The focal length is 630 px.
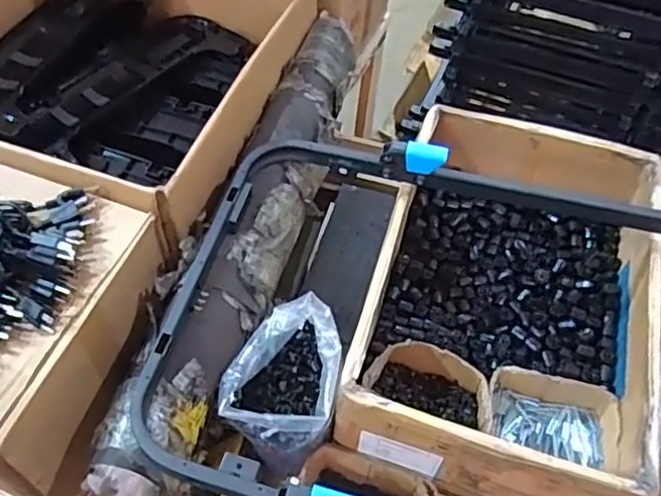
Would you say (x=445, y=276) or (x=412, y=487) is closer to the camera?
(x=412, y=487)

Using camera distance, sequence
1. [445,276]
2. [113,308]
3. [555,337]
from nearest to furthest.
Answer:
[113,308] < [555,337] < [445,276]

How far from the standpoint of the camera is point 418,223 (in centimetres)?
104.7

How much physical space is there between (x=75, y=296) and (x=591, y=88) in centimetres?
184.8

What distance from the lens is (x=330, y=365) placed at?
78.5 centimetres

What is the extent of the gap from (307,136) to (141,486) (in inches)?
22.06

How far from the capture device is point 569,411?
0.878m

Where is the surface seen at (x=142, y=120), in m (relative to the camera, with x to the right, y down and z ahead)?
(-0.335, -0.226, 1.089)

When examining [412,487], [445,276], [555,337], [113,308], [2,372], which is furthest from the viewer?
[445,276]

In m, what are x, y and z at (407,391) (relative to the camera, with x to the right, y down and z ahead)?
(0.106, 0.201, 0.888)

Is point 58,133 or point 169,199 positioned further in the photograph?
point 58,133

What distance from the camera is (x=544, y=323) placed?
3.098ft

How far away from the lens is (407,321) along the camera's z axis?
3.154ft

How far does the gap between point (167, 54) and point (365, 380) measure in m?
0.717

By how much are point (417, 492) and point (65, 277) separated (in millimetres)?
519

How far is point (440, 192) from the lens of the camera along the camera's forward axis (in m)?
1.081

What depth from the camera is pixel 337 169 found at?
2.982 ft

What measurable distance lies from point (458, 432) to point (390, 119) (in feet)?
5.209

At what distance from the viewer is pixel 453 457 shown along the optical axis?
0.740 meters

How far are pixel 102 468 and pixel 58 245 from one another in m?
0.256

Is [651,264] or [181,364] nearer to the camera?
[181,364]

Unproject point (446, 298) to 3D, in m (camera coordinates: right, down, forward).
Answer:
(0.179, 0.079, 0.998)

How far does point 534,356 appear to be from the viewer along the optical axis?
36.24 inches
